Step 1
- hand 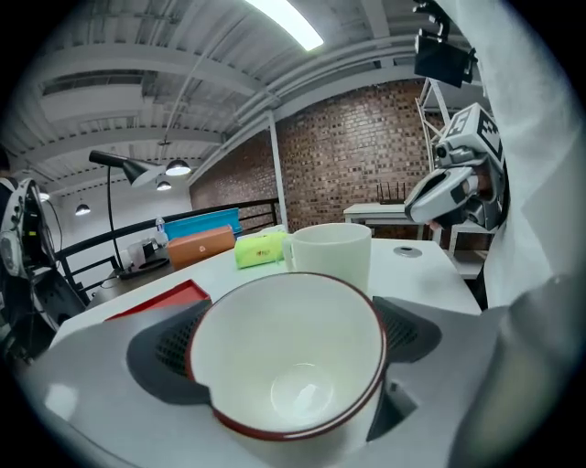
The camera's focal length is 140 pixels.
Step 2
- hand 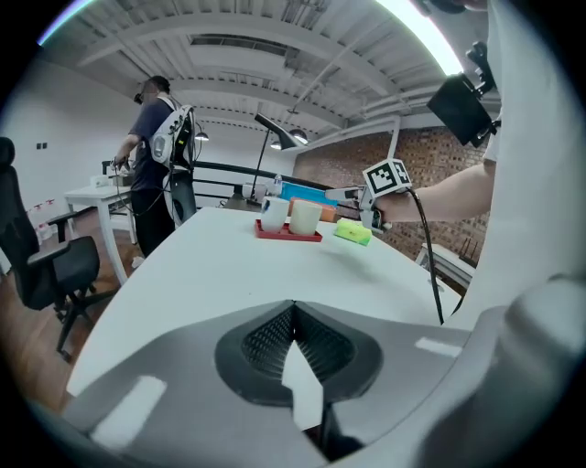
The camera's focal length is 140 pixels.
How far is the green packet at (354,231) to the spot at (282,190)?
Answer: about 71 cm
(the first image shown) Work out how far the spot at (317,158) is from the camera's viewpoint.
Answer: about 189 cm
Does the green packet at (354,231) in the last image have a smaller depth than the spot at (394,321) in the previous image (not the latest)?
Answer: no
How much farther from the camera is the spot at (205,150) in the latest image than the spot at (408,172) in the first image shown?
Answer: 286 cm
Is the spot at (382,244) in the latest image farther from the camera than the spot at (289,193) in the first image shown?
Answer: no
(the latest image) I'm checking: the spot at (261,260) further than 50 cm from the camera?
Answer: no
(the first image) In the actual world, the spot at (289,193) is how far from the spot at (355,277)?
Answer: about 234 cm
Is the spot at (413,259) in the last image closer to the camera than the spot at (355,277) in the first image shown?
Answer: no
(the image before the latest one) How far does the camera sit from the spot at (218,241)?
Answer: about 46 cm
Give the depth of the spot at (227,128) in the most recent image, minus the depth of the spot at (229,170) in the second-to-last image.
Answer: 99 cm
